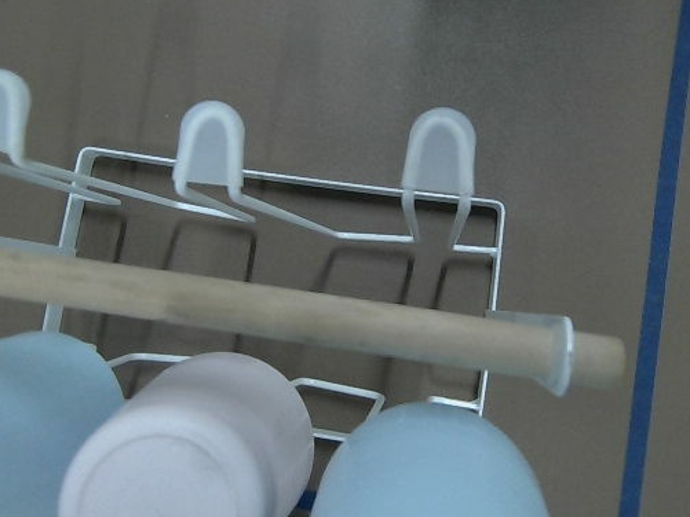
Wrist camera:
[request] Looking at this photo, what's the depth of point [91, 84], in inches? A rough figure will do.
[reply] 14 in.
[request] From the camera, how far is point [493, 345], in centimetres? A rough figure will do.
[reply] 16 cm.
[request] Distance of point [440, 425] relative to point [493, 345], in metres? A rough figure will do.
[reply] 0.03 m.
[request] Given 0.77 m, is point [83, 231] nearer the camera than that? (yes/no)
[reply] Yes.
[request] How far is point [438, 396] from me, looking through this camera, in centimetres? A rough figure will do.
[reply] 33 cm.
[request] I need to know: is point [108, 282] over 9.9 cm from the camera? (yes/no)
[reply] Yes.
